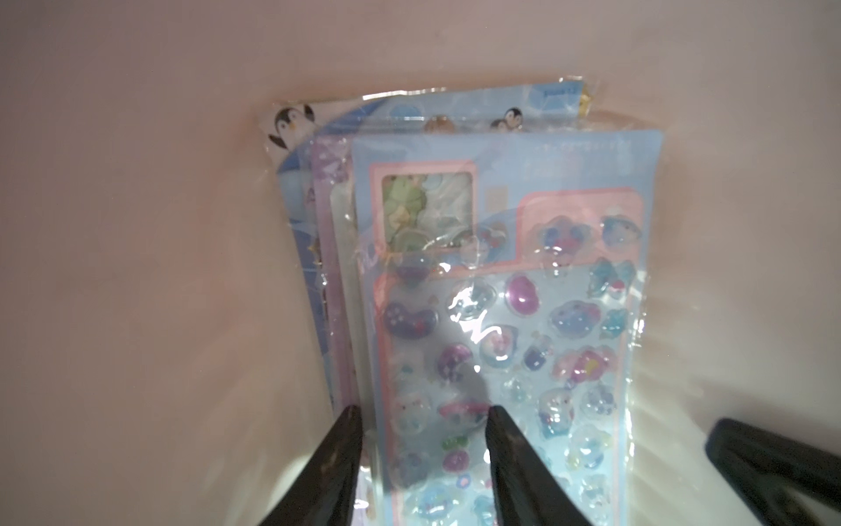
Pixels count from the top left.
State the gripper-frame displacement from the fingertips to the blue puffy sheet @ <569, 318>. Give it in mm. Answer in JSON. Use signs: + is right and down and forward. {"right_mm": 55, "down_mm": -20, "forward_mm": 26}
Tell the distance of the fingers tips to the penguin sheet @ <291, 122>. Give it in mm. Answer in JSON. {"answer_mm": 97}
